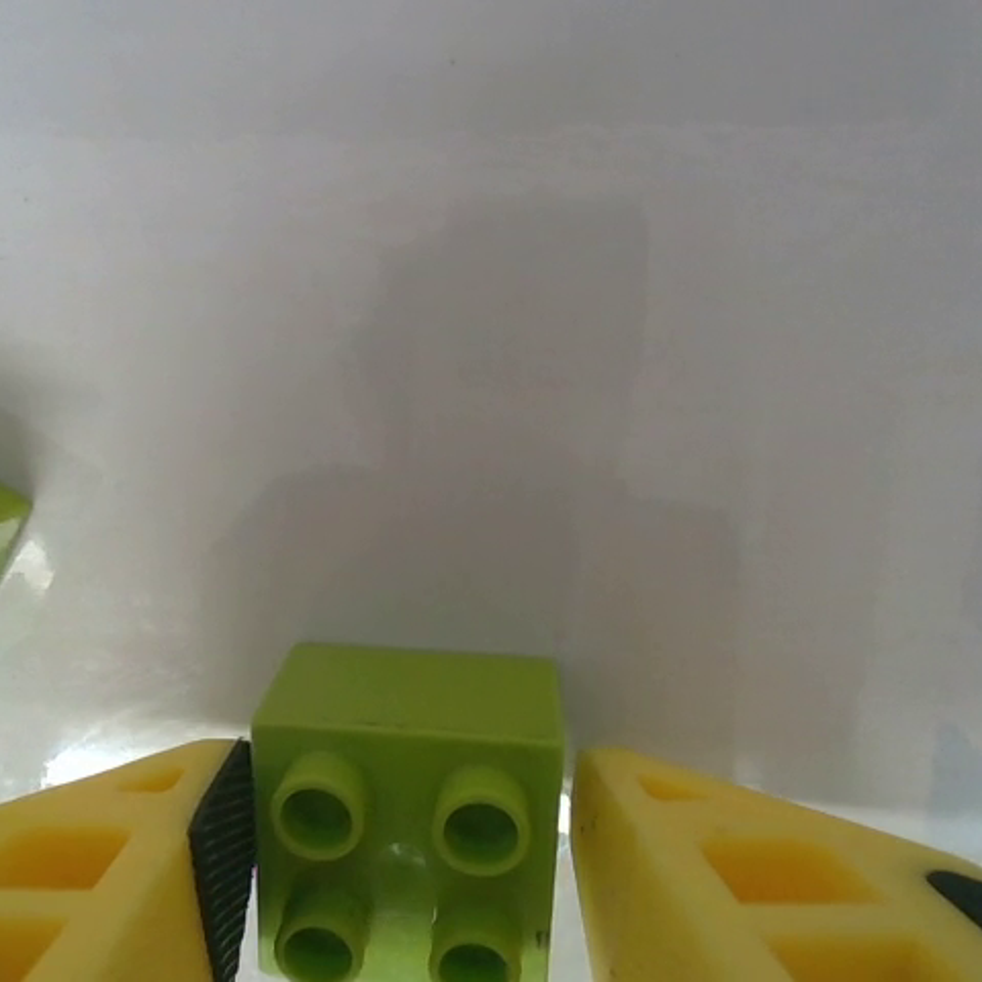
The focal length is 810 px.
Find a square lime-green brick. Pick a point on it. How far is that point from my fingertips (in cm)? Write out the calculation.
Where the fingertips would meet: pixel (412, 778), depth ~ 9.4 cm
Square lime-green brick: pixel (406, 788), depth ~ 8.2 cm
Ahead = object depth - fingertip depth = 8.2 - 9.4 = -1.2 cm
Right of the fingertips ~ -0.1 cm
Down from the fingertips ~ -0.3 cm
Distance = sqrt(ahead**2 + right**2 + down**2) = sqrt((-1.2)**2 + (-0.1)**2 + (-0.3)**2) = 1.2 cm
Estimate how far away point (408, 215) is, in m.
0.088
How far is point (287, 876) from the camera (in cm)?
8.6
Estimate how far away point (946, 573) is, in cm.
9.0
